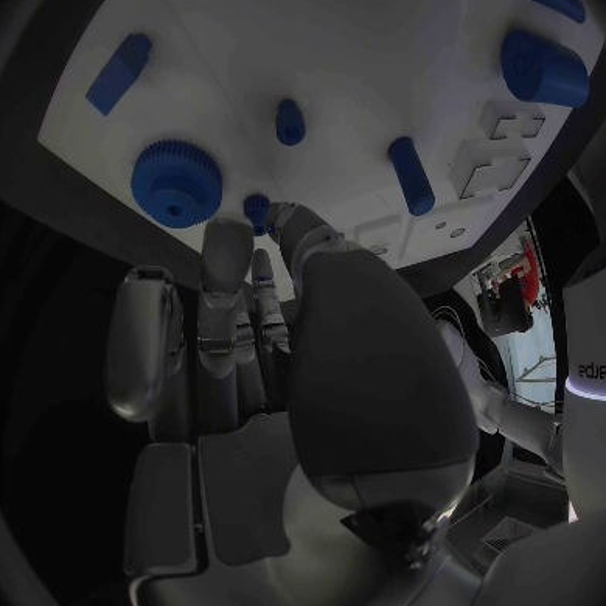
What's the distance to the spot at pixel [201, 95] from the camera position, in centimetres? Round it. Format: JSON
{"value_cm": 8}
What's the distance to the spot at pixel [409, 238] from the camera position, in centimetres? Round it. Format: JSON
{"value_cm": 24}
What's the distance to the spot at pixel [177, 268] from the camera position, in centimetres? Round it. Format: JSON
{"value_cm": 23}
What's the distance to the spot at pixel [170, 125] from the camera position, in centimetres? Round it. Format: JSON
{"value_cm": 8}
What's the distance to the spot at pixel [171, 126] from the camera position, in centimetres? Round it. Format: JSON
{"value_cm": 8}
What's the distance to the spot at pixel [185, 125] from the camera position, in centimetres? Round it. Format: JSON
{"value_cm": 9}
